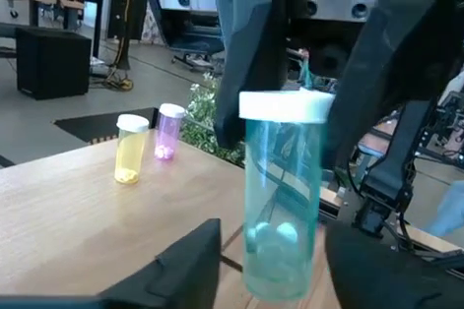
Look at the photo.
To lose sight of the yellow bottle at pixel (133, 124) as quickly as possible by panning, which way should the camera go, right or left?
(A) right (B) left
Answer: A
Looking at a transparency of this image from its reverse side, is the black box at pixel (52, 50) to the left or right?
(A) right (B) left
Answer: A
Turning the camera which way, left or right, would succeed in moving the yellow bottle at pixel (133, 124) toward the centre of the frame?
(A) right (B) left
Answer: B
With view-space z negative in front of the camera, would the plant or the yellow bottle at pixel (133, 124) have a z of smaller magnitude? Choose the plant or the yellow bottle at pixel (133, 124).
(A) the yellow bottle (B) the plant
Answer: A
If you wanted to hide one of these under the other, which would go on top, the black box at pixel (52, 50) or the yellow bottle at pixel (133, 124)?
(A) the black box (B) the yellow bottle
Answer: A
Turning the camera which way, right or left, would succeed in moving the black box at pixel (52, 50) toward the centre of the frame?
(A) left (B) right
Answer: A
